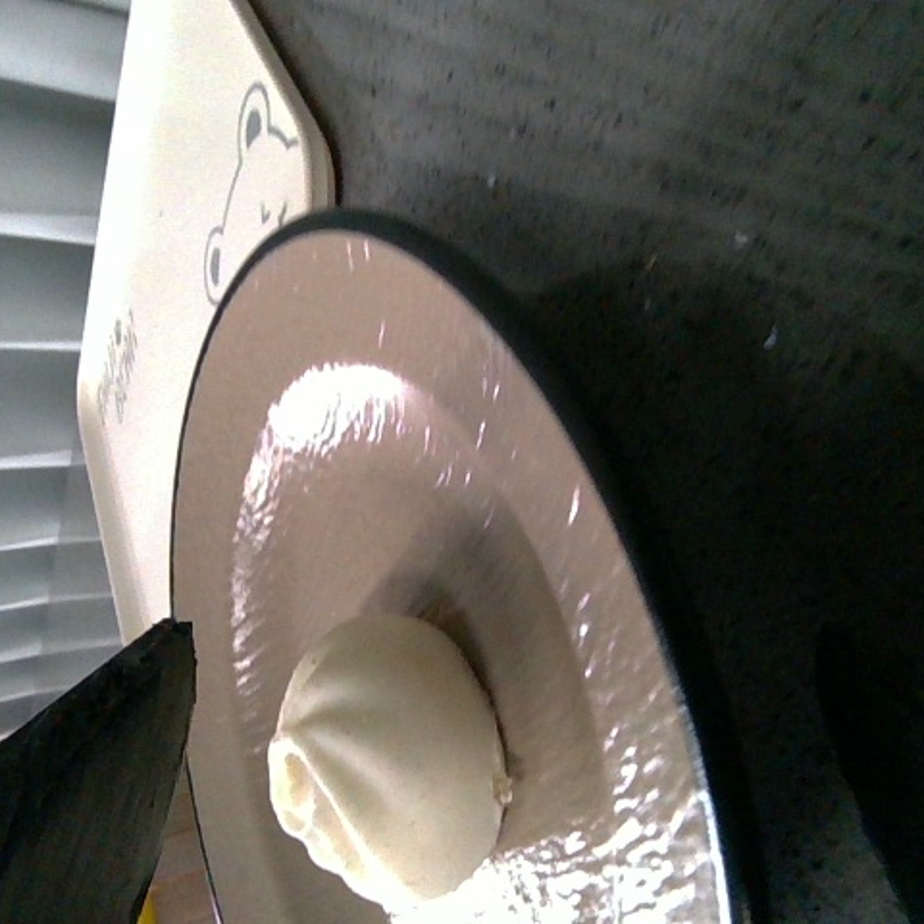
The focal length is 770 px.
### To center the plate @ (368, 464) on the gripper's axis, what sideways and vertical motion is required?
Go 22 millimeters left and 23 millimeters down.

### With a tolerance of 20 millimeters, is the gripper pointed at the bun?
No

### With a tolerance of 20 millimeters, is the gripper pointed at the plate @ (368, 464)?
No

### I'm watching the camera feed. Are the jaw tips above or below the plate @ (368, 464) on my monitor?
The jaw tips appear below the plate @ (368, 464) in the frame.

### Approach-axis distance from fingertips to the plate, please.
I'd say 88 millimeters.

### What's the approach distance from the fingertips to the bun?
I'd say 18 millimeters.

